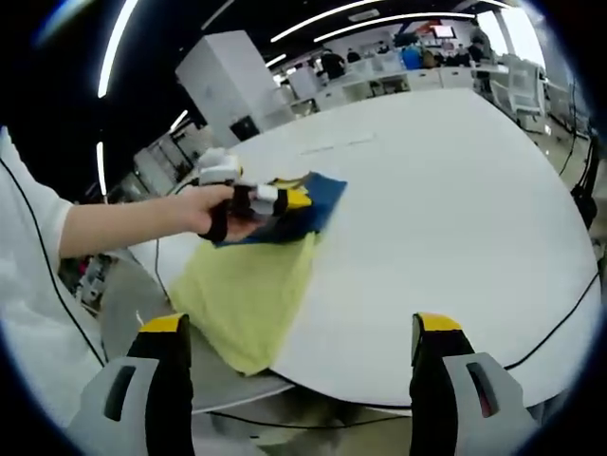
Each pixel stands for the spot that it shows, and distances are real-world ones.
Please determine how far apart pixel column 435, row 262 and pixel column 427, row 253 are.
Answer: Approximately 1.8 cm.
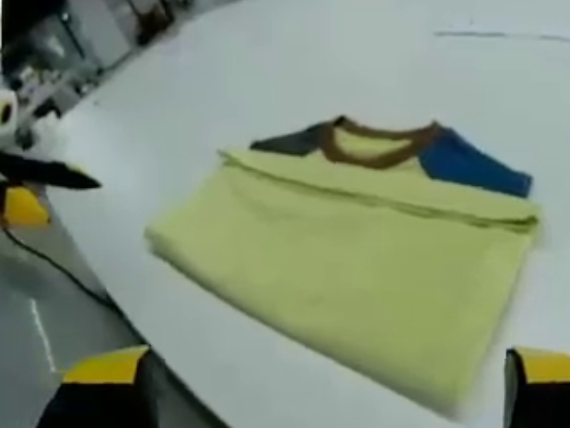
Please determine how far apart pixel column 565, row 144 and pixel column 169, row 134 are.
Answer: Approximately 61.5 cm.
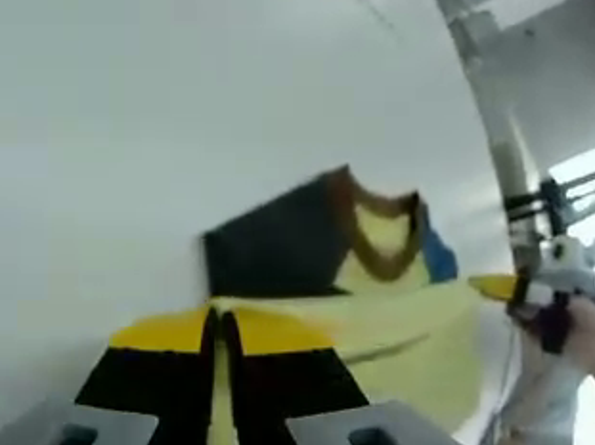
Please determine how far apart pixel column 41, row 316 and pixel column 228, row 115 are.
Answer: Approximately 13.0 cm.
